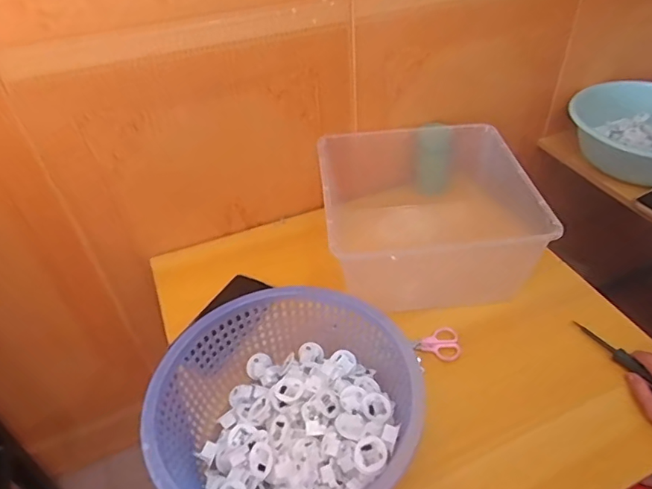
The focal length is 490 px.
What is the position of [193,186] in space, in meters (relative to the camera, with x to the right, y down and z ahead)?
(-0.204, -0.089, 0.773)

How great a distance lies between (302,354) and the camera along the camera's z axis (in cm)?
63.4

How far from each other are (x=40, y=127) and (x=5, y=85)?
59mm

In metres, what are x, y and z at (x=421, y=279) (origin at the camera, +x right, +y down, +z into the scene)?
(0.131, 0.049, 0.668)

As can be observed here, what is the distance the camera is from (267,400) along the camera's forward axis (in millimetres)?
544

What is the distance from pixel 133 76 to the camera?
2.104ft

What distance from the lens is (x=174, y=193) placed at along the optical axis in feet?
2.531

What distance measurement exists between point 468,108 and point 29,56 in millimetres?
816

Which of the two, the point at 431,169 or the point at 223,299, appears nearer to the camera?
the point at 223,299

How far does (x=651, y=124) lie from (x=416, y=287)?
0.692 m

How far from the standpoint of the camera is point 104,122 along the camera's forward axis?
0.664 metres

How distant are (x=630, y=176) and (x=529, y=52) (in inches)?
11.56

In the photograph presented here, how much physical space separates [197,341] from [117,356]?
444 mm

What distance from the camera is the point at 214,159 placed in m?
0.757

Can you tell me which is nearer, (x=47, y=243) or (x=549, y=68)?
(x=47, y=243)

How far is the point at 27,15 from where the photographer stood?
560 millimetres

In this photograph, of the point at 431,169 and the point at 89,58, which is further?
the point at 431,169

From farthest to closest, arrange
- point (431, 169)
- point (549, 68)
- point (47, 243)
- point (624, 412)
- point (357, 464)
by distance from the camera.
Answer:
point (549, 68)
point (431, 169)
point (47, 243)
point (624, 412)
point (357, 464)

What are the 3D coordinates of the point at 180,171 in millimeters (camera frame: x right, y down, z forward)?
(-216, -109, 750)

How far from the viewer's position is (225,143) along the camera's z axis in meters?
0.747

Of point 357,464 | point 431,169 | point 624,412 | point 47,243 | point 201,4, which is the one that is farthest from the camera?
point 431,169

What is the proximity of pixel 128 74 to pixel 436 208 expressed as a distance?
533mm

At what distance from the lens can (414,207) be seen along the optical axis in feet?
2.901
